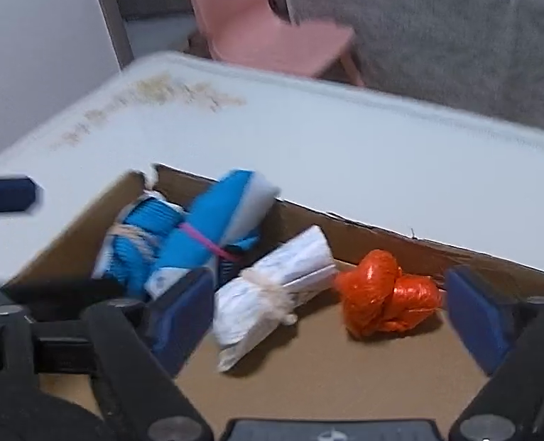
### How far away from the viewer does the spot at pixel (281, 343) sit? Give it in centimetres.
The depth is 28 cm.

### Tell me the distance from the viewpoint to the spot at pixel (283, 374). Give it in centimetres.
Estimated at 27 cm.

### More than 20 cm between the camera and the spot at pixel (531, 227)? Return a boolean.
True

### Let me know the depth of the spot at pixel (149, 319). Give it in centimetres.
The spot at pixel (149, 319) sits about 10 cm away.

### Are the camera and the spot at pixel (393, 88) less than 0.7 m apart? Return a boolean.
False

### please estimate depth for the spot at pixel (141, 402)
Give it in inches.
3 in.

